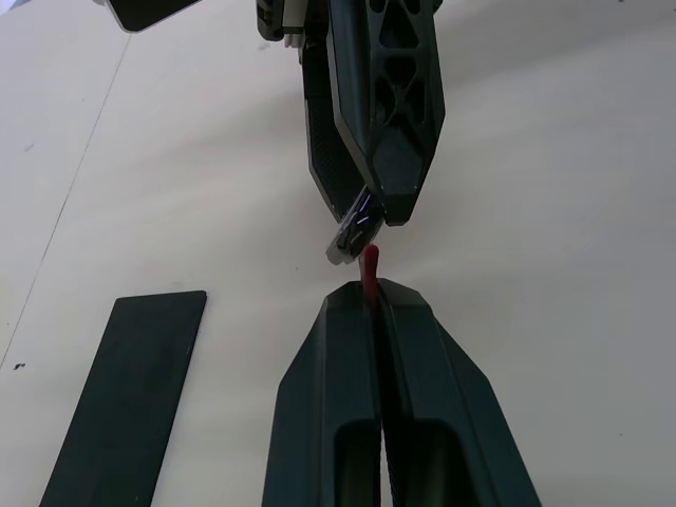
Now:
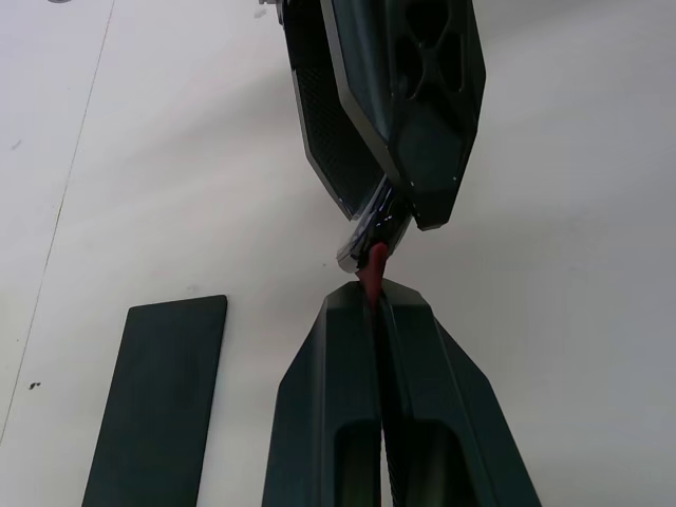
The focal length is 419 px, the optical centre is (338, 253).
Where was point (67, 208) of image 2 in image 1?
[69, 205]
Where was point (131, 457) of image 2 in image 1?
[101, 436]
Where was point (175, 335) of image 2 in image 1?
[156, 325]
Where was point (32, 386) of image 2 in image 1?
[17, 366]
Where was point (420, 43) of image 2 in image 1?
moved
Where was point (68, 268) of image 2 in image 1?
[63, 260]
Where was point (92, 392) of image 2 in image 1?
[72, 375]
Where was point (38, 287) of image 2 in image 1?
[33, 276]
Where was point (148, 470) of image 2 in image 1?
[116, 448]
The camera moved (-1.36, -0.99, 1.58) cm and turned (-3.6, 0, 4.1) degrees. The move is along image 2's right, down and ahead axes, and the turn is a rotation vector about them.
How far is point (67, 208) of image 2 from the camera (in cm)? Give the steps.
Same point in image 1: (69, 205)
Lens distortion: small
Without the rotation = (69, 205) rotated by (3.6, 0, -4.1) degrees = (63, 198)
Disparity in y = 198 - 208 = -10 px
Pixels from centre = 198 - 253 = -55 px
Depth = (focal length * move down - pixels from centre * move ahead) / disparity = (419 * (-0.99) - (-55) * 1.58) / (-10) = (-414.81 - (-86.9)) / (-10) = -327.91 / (-10) = 32.8 cm
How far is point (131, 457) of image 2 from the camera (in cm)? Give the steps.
Same point in image 1: (101, 436)
Lens distortion: small
Without the rotation = (101, 436) rotated by (3.6, 0, -4.1) degrees = (120, 421)
Disparity in y = 421 - 457 = -36 px
Pixels from centre = 421 - 253 = 168 px
Depth = (focal length * move down - pixels from centre * move ahead) / disparity = (419 * (-0.99) - 168 * 1.58) / (-36) = (-414.81 - 265.44) / (-36) = -680.25 / (-36) = 18.9 cm
